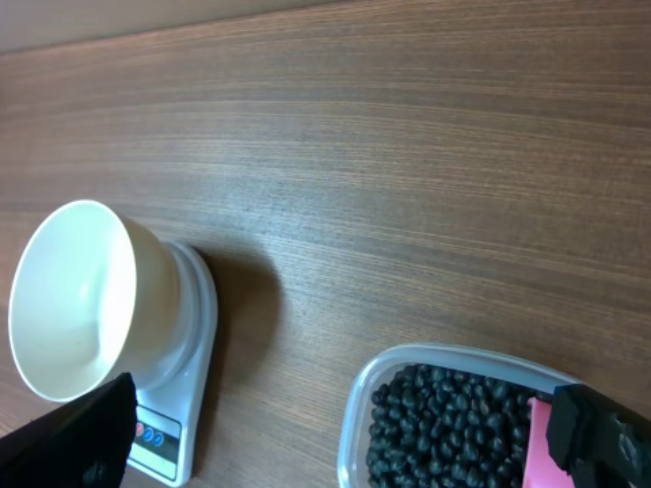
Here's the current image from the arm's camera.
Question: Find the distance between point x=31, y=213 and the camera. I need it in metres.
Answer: 0.613 m

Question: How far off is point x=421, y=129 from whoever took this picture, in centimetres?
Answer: 35.6 cm

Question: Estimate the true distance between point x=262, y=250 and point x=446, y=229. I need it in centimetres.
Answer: 17.3 cm

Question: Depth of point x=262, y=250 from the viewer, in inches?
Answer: 16.3 in

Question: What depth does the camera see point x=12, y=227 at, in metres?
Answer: 0.632 m

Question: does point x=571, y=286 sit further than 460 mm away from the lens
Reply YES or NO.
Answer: NO

